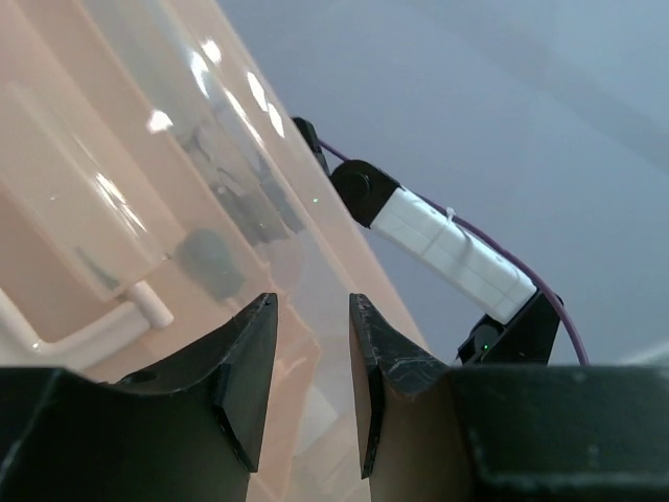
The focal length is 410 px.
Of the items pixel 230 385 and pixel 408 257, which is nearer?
pixel 230 385

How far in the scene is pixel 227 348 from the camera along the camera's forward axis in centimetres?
9.3

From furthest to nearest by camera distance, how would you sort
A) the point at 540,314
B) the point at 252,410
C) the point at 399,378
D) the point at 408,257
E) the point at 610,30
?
the point at 408,257
the point at 610,30
the point at 540,314
the point at 252,410
the point at 399,378

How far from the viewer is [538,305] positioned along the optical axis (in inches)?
16.26

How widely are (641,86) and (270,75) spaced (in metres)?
0.51

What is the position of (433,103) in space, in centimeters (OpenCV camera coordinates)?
(15.7, -22.3, 59.9)

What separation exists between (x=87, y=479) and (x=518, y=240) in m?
0.67

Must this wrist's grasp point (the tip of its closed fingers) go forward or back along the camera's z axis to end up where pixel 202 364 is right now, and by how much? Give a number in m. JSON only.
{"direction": "back", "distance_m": 0.067}

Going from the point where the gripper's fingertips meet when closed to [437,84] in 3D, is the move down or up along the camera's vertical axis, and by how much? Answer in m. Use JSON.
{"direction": "up", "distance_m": 0.263}

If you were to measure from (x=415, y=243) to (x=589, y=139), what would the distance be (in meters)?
0.34

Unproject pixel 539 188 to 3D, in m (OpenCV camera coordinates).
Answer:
(0.317, -0.098, 0.606)

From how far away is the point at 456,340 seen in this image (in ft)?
2.45

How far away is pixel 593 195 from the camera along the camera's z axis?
58.8 cm

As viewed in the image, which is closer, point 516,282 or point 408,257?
point 516,282

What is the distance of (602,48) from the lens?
0.54 meters

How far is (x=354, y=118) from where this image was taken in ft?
2.04

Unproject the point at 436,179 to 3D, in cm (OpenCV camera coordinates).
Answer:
(17.0, -11.7, 63.5)

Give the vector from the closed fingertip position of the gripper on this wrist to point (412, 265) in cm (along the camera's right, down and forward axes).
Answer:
(15.3, 0.1, 56.0)

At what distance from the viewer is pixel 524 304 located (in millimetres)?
426

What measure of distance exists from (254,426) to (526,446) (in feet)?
0.33

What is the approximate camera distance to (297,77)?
604 millimetres

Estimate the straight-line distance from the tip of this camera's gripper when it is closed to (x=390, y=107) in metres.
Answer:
0.53

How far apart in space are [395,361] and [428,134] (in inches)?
23.10

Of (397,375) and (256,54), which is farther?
(256,54)

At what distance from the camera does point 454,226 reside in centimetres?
43.5

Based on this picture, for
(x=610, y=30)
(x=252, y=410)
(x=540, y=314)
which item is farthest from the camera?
(x=610, y=30)

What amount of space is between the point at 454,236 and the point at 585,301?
347 millimetres
